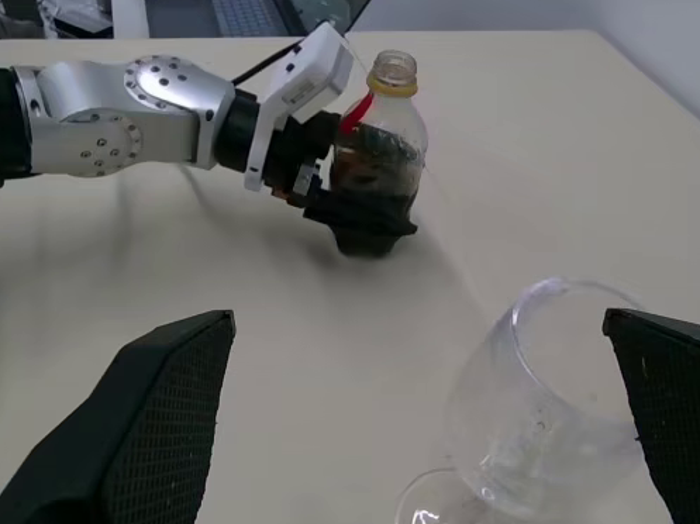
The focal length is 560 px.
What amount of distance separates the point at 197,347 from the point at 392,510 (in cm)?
26.1

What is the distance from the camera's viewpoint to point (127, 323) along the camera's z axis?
0.370 m

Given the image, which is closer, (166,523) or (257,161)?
(166,523)

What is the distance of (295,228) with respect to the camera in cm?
45.4

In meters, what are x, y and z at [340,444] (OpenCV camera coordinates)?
(-0.006, 0.109, 0.329)

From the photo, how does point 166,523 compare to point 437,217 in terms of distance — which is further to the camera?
point 437,217

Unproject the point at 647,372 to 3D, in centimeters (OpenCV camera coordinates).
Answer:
(4.9, 1.8, 8.9)

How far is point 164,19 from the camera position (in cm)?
94.4

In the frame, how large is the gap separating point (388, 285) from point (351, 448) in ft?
0.455

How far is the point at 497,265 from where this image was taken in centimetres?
46.0

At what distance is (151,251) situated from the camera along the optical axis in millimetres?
415

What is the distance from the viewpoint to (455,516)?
0.309m

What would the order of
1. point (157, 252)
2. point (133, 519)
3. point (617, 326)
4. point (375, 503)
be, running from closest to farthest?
point (133, 519)
point (617, 326)
point (375, 503)
point (157, 252)

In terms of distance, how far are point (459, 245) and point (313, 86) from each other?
200 millimetres

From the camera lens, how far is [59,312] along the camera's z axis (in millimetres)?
368

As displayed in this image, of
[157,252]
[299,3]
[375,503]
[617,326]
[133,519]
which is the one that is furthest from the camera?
[299,3]

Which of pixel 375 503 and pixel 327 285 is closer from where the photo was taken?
pixel 375 503

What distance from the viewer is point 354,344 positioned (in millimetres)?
383

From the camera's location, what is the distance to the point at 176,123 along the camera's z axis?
365 millimetres

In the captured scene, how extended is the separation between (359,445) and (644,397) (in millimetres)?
260

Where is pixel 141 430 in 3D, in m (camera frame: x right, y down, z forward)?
(-0.024, 0.020, 0.064)

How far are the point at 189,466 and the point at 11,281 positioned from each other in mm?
367

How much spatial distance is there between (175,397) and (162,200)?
40.9 centimetres
